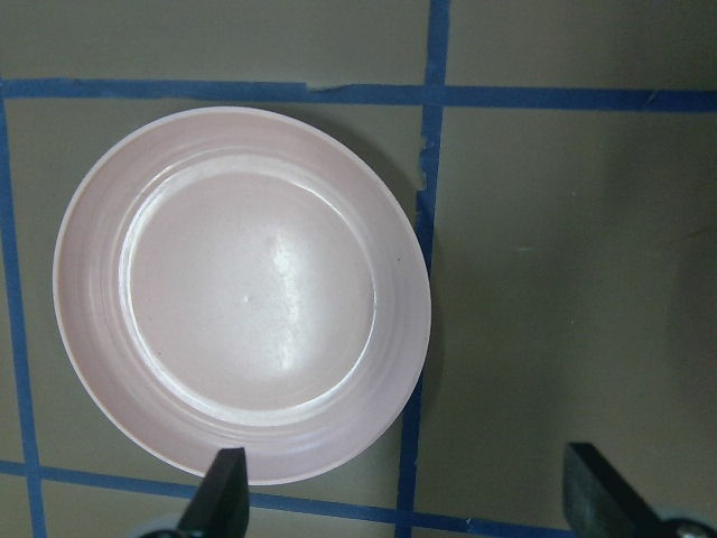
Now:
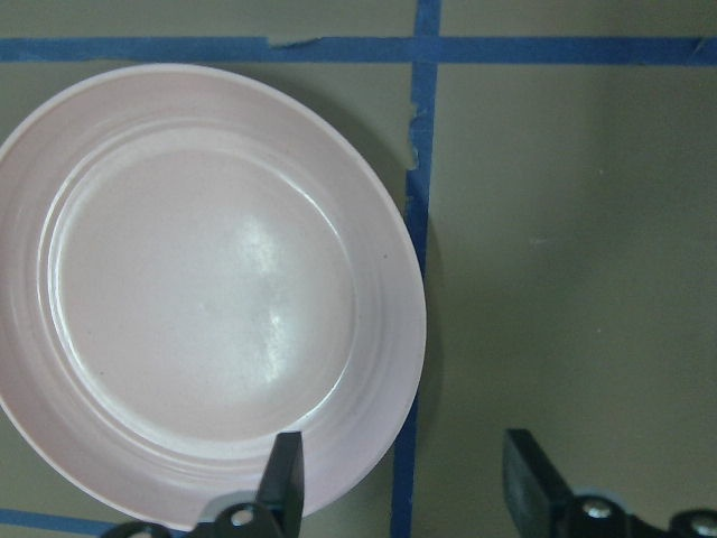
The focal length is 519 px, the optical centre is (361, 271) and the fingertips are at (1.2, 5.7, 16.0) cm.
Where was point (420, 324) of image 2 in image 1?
[426, 315]
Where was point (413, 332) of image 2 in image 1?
[420, 322]
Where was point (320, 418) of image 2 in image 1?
[342, 392]
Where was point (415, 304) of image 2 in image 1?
[422, 299]
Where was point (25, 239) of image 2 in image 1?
[102, 242]
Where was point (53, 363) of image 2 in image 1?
[120, 344]
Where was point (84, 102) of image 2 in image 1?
[159, 134]
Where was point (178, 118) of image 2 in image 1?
[233, 147]
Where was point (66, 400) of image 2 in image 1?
[130, 375]
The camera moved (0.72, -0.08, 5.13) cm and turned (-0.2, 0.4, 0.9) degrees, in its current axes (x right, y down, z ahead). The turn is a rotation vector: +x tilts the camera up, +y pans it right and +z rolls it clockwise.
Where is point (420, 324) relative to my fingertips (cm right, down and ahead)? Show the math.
Match in image 1: (426, 315)
Lens distortion: small
Corrected for the turn = (426, 315) rotated by (0.2, -0.4, -0.9) degrees = (423, 312)
Parallax in y = 312 − 324 = -12 px
Pixels from centre = 312 − 271 = 41 px
Depth = (focal length × move down − pixels from centre × move ahead) / parallax = (519 × (-0.08) − 41 × 5.13) / (-12) = (-41.52 − 210.33) / (-12) = -251.85 / (-12) = 21.0 cm
Right of the camera = (x − centre x) × depth / focal length = (420 − 361) × 21.0 / 519 = 2.4 cm
Down from the camera = (y − centre y) × depth / focal length = (324 − 271) × 21.0 / 519 = 2.1 cm
From the fingertips = (right, down, depth) − fingertips = (2.4, 2.1, 21.0) − (1.2, 5.7, 16.0) = (1.2, -3.6, 5.0) cm
Between the fingers? no
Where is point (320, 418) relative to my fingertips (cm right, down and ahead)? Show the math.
Match in image 1: (342, 392)
Lens distortion: small
Corrected for the turn = (342, 392) rotated by (0.2, -0.4, -0.9) degrees = (340, 390)
Parallax in y = 390 − 418 = -28 px
Pixels from centre = 390 − 271 = 119 px
Depth = (focal length × move down − pixels from centre × move ahead) / parallax = (519 × (-0.08) − 119 × 5.13) / (-28) = (-41.52 − 610.47) / (-28) = -651.99 / (-28) = 23.3 cm
Right of the camera = (x − centre x) × depth / focal length = (320 − 361) × 23.3 / 519 = -1.8 cm
Down from the camera = (y − centre y) × depth / focal length = (418 − 271) × 23.3 / 519 = 6.6 cm
From the fingertips = (right, down, depth) − fingertips = (-1.8, 6.6, 23.3) − (1.2, 5.7, 16.0) = (-3.0, 0.9, 7.3) cm
Between the fingers? no
